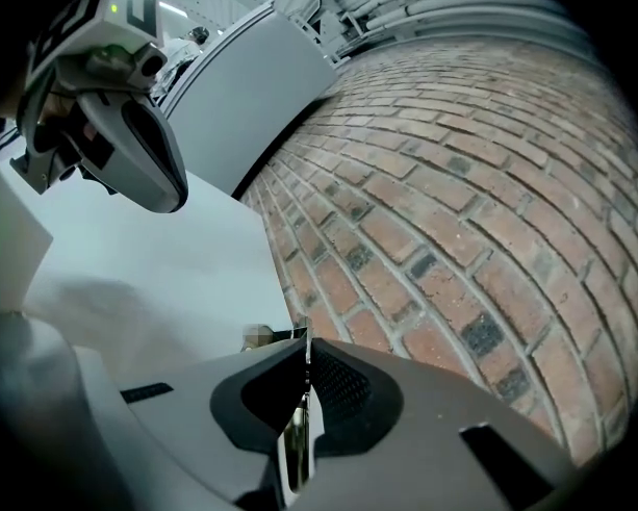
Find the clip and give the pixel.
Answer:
[290,449]

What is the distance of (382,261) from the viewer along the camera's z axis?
22.7 cm

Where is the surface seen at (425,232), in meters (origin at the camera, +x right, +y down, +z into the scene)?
(0.152, -0.034, 0.200)

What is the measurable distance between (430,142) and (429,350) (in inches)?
14.08

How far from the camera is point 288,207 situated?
0.454m

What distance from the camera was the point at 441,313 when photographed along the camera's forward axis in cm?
15.4

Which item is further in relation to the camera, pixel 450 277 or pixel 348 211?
pixel 348 211

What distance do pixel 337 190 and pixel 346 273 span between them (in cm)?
19.8

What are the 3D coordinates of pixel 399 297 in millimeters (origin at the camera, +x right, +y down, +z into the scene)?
(108, 55, 194)

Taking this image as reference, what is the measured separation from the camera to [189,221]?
258 millimetres

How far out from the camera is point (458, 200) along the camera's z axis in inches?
7.09

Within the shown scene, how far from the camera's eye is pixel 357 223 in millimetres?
281

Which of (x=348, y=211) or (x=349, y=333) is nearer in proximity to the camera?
(x=349, y=333)

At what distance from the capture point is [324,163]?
0.427 metres

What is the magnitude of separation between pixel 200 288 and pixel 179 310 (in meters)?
0.048

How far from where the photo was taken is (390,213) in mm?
245

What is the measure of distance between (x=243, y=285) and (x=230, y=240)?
12.3 centimetres

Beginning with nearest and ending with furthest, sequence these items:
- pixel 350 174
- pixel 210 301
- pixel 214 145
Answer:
1. pixel 210 301
2. pixel 350 174
3. pixel 214 145
